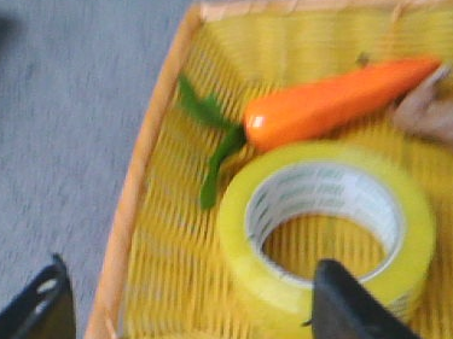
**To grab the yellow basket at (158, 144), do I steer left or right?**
Left

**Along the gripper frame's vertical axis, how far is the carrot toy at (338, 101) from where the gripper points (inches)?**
1.6 inches down

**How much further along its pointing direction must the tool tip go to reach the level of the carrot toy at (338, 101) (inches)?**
Around 10.9 inches

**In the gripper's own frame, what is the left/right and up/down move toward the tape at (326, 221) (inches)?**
3.6 inches to the right, 4.2 inches down

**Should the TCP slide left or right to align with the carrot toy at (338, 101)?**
Right

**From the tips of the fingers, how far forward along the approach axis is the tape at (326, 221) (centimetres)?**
Around 23.2 centimetres

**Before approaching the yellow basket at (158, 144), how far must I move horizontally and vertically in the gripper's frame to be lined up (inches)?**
0.6 inches to the left, 2.4 inches down

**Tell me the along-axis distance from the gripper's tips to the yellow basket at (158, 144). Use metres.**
Around 0.251 metres

